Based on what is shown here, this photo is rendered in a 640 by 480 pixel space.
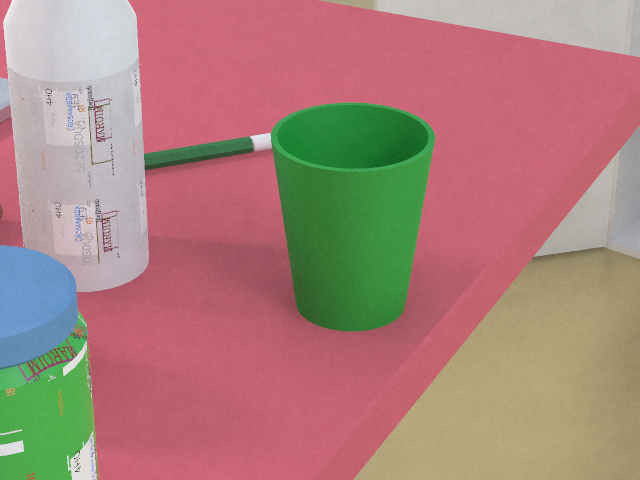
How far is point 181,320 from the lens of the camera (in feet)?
2.666

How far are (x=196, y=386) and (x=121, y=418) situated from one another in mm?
40

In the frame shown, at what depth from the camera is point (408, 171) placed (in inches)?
30.00

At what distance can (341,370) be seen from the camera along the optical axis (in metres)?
0.774

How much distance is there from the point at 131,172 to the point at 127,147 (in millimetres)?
14

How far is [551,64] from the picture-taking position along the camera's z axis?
1.099m

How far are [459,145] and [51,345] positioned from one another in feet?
1.551

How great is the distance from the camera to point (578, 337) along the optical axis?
78.47 inches

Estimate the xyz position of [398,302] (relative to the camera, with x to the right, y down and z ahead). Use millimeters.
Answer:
(38, 30, 808)

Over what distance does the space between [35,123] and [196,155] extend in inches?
6.99

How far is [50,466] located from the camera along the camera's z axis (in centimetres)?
57.2

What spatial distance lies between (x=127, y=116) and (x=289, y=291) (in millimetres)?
119

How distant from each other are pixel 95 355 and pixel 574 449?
3.574 feet

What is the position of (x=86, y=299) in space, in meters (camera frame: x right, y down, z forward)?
(-0.115, 0.029, 0.830)

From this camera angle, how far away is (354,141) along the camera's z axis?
82.2cm

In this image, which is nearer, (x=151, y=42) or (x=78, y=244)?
(x=78, y=244)

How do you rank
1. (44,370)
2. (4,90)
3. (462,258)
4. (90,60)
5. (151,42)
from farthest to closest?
(151,42) > (4,90) > (462,258) > (90,60) > (44,370)

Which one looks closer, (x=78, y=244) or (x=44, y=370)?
(x=44, y=370)

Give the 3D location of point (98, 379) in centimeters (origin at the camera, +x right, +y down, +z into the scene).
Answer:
(-10.1, 6.4, 76.7)

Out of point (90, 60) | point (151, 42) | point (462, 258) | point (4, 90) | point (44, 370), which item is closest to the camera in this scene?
point (44, 370)

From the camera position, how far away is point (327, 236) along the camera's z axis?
77.4 cm

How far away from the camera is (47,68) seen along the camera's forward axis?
781mm

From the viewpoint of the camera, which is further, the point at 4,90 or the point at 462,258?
the point at 4,90
